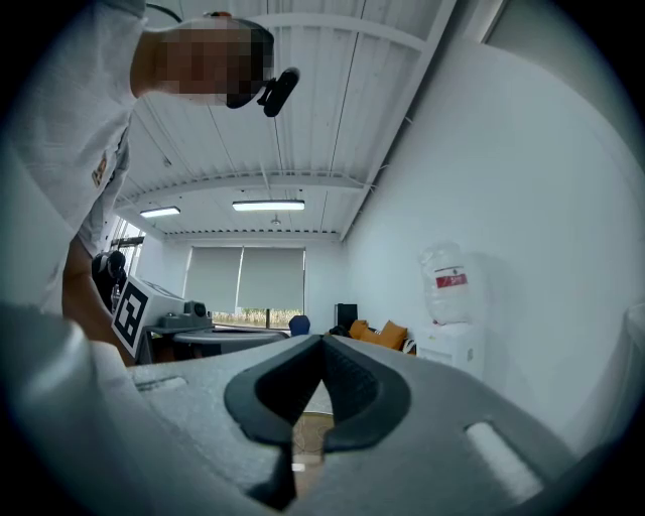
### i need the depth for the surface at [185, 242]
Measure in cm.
366.8 cm

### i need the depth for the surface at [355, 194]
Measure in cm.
275.9 cm

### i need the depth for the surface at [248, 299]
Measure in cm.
365.2 cm

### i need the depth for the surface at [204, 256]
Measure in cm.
373.9 cm

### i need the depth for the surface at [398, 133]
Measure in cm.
147.1 cm

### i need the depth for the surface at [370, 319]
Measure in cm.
234.1 cm

